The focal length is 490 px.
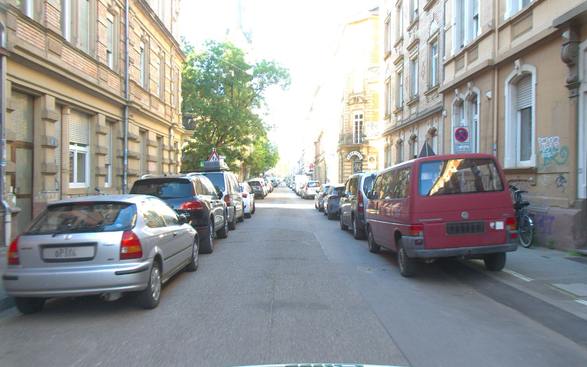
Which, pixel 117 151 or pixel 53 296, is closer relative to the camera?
pixel 53 296

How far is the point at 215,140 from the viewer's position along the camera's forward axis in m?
46.4

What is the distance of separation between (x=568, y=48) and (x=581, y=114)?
51.0 inches

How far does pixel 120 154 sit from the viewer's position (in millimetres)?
18340

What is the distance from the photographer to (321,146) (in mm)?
76131

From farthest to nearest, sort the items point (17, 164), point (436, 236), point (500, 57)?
point (500, 57) > point (17, 164) > point (436, 236)

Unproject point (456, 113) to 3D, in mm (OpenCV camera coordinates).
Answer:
(5348, -2143, 16690)

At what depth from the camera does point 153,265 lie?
230 inches

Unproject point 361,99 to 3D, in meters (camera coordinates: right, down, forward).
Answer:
(5.67, -6.88, 44.10)

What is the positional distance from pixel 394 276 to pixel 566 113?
541 cm

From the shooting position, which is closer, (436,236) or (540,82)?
(436,236)

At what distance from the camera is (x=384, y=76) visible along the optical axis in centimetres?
2881

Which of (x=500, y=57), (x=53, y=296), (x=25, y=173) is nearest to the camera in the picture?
(x=53, y=296)

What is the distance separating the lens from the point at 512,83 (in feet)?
42.4

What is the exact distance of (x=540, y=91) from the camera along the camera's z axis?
11462mm

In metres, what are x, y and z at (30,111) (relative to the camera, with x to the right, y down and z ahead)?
(-6.74, -1.66, 12.44)

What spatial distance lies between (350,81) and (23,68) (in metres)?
36.0

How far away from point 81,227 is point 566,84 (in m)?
9.71

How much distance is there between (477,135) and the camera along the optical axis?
15282mm

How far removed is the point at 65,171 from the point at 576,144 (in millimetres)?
13035

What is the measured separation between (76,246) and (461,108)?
551 inches

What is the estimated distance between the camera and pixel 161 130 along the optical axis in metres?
24.1

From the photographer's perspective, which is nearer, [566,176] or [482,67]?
[566,176]
